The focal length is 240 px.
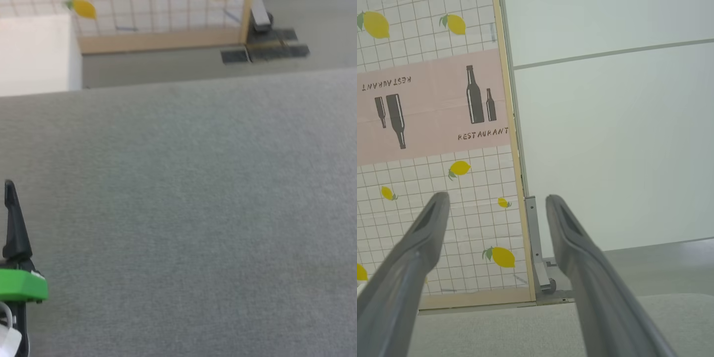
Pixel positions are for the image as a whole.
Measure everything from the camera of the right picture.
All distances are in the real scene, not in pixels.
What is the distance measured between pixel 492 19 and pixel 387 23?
340 millimetres

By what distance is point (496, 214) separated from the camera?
862 millimetres

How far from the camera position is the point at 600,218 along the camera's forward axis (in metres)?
1.10

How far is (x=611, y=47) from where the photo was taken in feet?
3.24

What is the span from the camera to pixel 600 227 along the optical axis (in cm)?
111.2

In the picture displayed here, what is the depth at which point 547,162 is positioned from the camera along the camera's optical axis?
103.1 cm

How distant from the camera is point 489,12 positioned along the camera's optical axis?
742mm

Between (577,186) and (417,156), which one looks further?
(577,186)

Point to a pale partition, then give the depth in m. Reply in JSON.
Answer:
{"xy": [657, 133], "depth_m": 1.063}

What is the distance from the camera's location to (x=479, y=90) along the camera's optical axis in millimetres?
782

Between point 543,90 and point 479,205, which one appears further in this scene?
point 543,90

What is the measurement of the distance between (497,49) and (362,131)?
0.53m

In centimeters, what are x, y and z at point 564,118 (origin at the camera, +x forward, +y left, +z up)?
(100.7, -11.3, 23.8)

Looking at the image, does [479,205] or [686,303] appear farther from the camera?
[479,205]

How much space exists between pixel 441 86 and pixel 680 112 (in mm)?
909

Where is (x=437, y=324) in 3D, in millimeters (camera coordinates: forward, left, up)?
(390, 162, -248)

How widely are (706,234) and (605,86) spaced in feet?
2.51

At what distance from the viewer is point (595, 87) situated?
3.285ft
